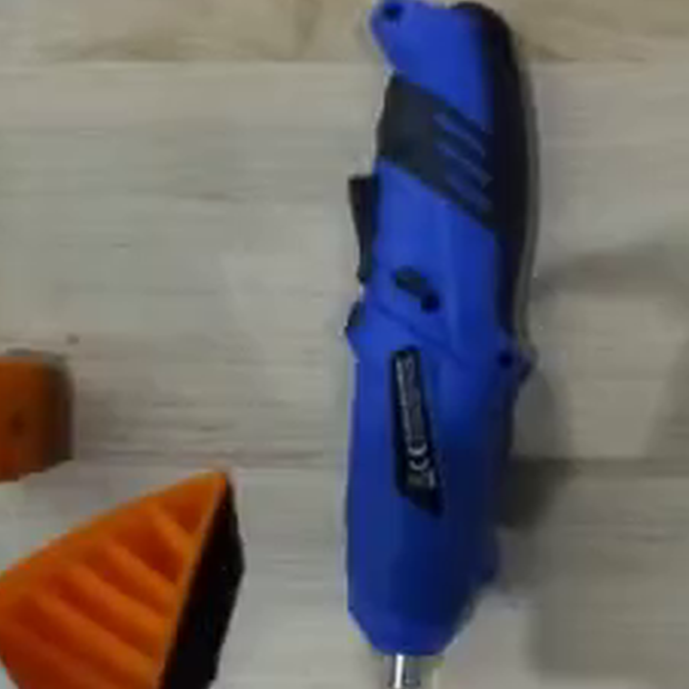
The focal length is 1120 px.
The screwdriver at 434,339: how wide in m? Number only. 0.055
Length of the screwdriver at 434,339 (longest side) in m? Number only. 0.199
